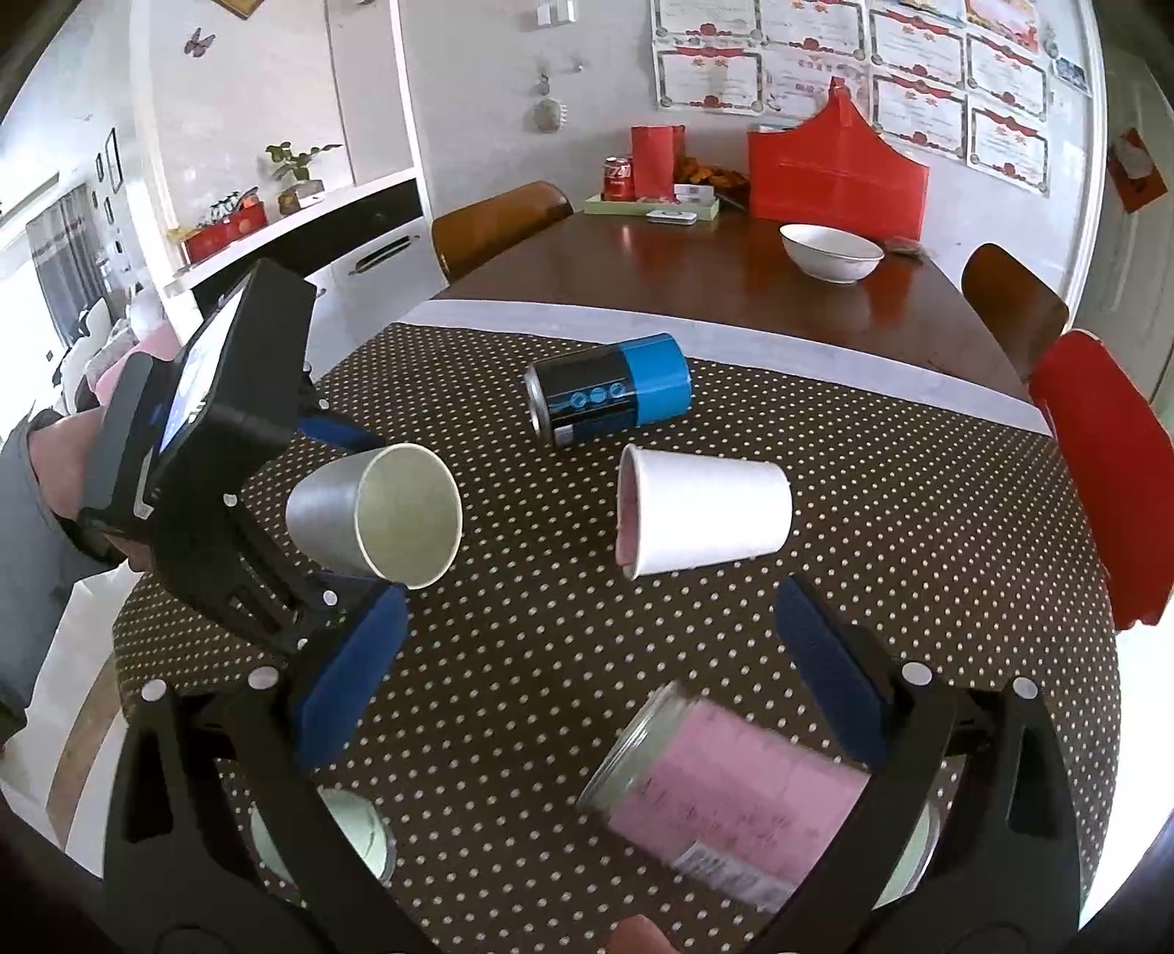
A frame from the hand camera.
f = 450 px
(1) A rope from the camera is just long enough to reach the white paper cup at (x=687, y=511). Would it reach the pink-labelled jar too? Answer in JSON.
Solution: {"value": "yes"}
(2) If the camera's view of one object were obstructed by the other after lining them up, which would be getting obstructed, the white paper cup or the pink-labelled jar? Answer in JSON.
Solution: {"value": "the white paper cup"}
